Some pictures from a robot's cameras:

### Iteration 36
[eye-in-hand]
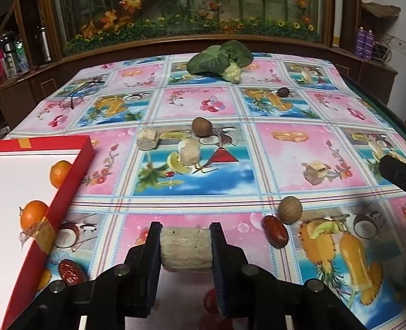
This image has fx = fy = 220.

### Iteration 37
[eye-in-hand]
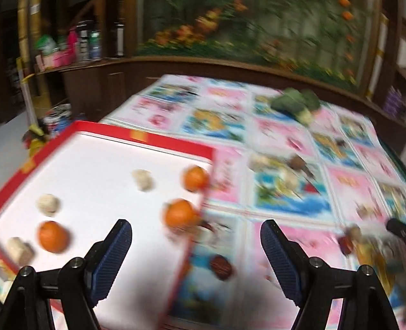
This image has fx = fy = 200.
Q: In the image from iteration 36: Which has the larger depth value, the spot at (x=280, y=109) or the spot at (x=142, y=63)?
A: spot at (x=142, y=63)
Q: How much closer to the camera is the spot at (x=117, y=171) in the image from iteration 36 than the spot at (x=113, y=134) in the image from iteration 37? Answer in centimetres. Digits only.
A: 7
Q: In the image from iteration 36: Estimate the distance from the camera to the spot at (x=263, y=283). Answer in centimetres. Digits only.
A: 7
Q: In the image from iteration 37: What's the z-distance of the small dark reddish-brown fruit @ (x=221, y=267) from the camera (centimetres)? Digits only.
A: 16
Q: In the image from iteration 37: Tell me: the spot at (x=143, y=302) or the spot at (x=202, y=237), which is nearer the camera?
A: spot at (x=143, y=302)
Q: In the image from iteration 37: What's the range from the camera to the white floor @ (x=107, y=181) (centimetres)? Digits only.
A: 24
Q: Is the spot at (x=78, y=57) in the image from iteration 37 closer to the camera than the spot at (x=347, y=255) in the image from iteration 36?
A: no
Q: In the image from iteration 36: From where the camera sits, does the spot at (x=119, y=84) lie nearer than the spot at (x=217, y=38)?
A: yes
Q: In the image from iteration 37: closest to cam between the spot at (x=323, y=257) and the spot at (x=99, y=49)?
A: spot at (x=323, y=257)
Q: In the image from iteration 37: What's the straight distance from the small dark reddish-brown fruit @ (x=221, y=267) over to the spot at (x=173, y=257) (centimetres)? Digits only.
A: 5
